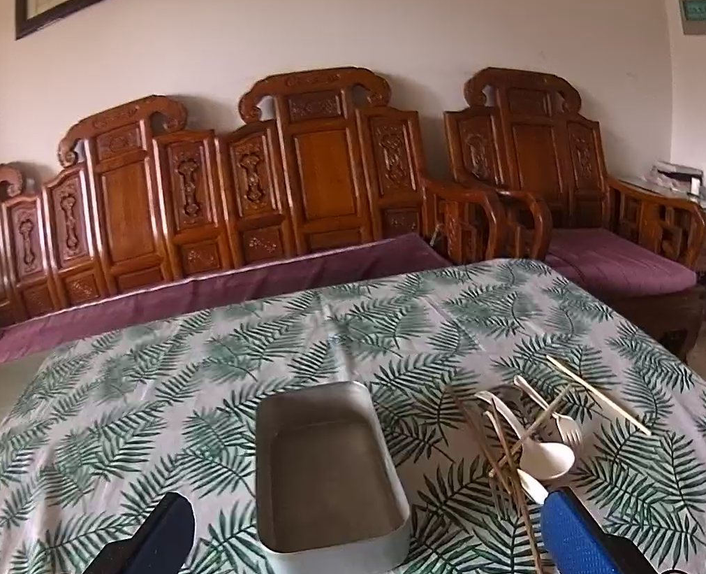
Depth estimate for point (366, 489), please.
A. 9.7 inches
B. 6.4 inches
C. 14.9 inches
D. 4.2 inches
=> C
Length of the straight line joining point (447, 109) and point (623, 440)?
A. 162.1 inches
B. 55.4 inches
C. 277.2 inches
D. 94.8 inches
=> B
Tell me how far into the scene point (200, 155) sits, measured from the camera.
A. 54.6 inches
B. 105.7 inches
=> A
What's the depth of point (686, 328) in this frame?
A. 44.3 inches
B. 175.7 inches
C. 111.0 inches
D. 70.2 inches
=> A
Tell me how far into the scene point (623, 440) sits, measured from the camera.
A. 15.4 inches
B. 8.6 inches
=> A
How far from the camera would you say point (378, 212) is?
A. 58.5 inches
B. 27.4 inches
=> A
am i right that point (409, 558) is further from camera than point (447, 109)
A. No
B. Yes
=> A
